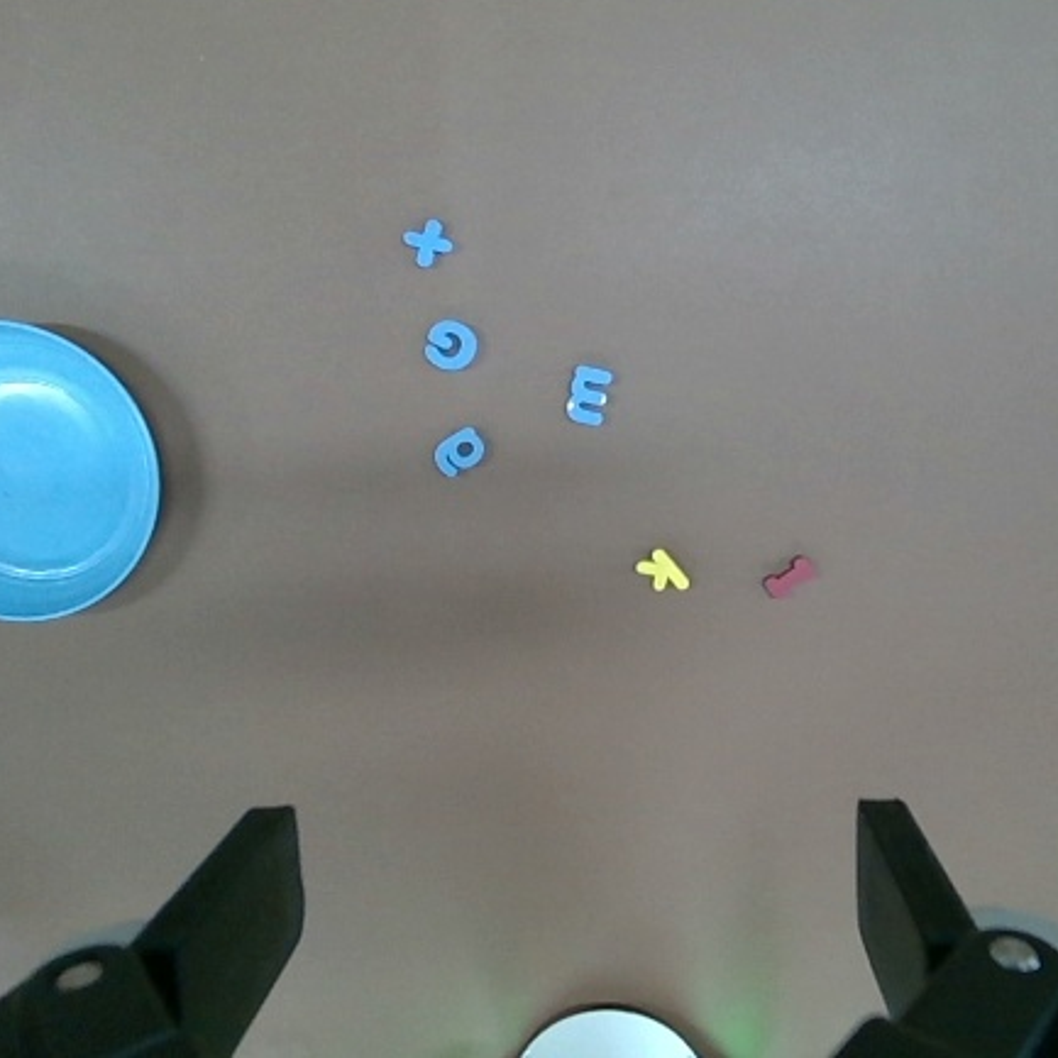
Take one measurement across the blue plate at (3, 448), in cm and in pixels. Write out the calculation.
Actual size ≈ 19.6 cm
Edges: (6, 323), (6, 619)
Size in the image = 619 - 323 = 296 px
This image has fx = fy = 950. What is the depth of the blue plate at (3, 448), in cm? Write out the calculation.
Depth = focal length × actual size / size in the image = 950 × 19.6 / 296 = 62.9 cm
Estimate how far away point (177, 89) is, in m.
0.59
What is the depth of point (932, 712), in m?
0.66
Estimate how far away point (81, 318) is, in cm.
61.2
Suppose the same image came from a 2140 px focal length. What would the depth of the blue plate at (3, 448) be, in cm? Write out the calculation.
Depth = focal length × actual size / size in the image = 2140 × 19.6 / 296 = 141.7 cm
